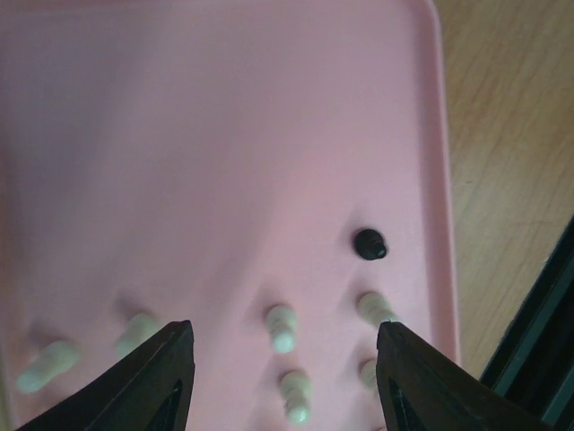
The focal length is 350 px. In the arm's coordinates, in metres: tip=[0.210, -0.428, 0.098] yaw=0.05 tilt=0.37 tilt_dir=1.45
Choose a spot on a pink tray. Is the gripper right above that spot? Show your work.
Pink tray: at (200, 150)
Going straight down, the gripper lands at: (275, 275)
Error right in the image ~ -0.036 m
Error up in the image ~ 0.062 m
Image right, in the arm's axes = (cos(yaw), sin(yaw)) = (cos(0.05), sin(0.05)) = (0.999, 0.050)
Image up, in the arm's axes = (-sin(yaw), cos(yaw)) = (-0.050, 0.999)
Move = error right * image right + error up * image up = -0.036 * (0.999, 0.050) + 0.062 * (-0.050, 0.999) = (-0.039, 0.060) m
Target = tip + move = (0.210, -0.428) + (-0.039, 0.060) = (0.171, -0.368) m
Distance to move = sqrt((-0.039)**2 + 0.060**2) = 0.072 m
Lined up (within 0.02 m)? 0.072 >= 0.02, so no
